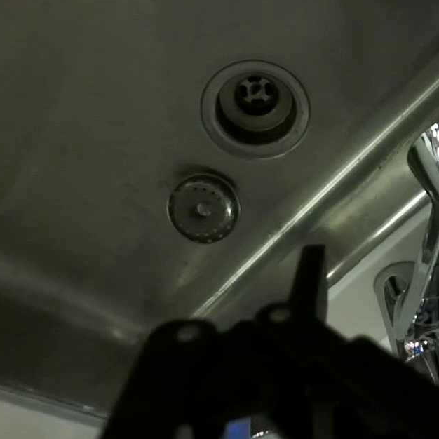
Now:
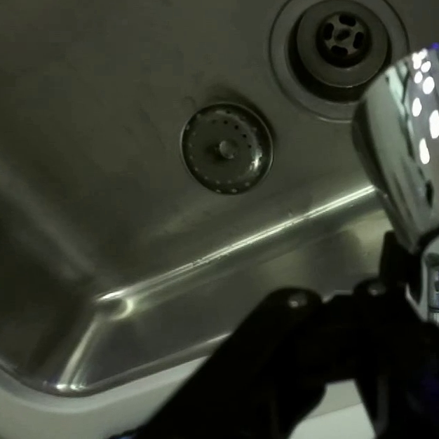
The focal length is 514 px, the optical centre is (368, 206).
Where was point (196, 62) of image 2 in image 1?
[156, 154]
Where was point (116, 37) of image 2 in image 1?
[93, 160]
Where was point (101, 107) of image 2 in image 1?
[101, 211]
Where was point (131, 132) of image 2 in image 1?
[130, 220]
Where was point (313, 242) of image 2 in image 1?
[293, 250]
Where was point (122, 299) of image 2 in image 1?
hidden
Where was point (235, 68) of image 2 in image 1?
[186, 148]
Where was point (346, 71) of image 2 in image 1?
[267, 117]
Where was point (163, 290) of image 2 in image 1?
hidden
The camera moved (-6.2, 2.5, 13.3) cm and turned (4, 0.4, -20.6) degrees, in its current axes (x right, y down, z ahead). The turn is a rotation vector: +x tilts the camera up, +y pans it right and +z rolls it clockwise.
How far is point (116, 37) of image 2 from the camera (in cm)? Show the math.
Match in image 1: (93, 160)
Lens distortion: small
With the camera's turn undone = (93, 160) rotated by (-4, -0.4, 20.6) degrees = (119, 101)
Parallax in y = 101 - 37 = 64 px
Pixels from centre = 101 - 206 = -105 px
Depth = (focal length * move down - pixels from centre * move ahead) / parallax = (514 * 2.5 - (-105) * 13.3) / 64 = (1285 - (-1396.5)) / 64 = 2681.5 / 64 = 41.9 cm
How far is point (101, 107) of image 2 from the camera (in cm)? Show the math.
Match in image 1: (101, 211)
Lens distortion: small
With the camera's turn undone = (101, 211) rotated by (-4, -0.4, 20.6) degrees = (106, 151)
Parallax in y = 151 - 107 = 44 px
Pixels from centre = 151 - 206 = -55 px
Depth = (focal length * move down - pixels from centre * move ahead) / parallax = (514 * 2.5 - (-55) * 13.3) / 44 = (1285 - (-731.5)) / 44 = 2016.5 / 44 = 45.8 cm
